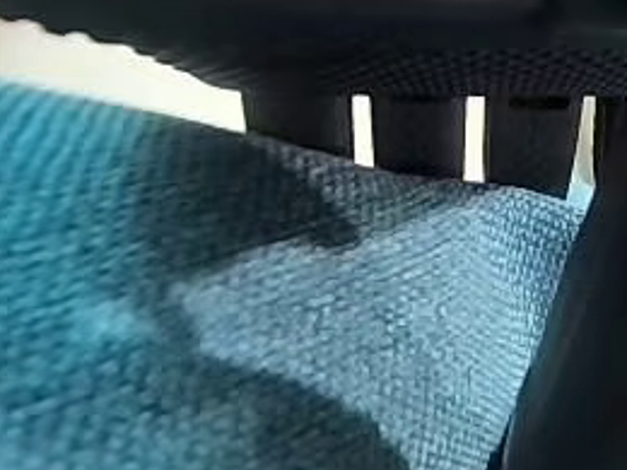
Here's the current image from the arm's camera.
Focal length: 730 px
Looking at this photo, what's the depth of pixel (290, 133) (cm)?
10.8 centimetres.

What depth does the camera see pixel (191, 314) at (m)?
0.099 metres.

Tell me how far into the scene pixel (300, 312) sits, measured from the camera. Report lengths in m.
0.103 metres.

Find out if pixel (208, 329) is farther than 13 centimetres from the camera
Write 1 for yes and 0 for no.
0

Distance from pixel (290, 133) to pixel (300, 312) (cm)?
2.5 centimetres.

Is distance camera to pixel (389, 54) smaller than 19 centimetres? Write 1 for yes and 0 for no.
1

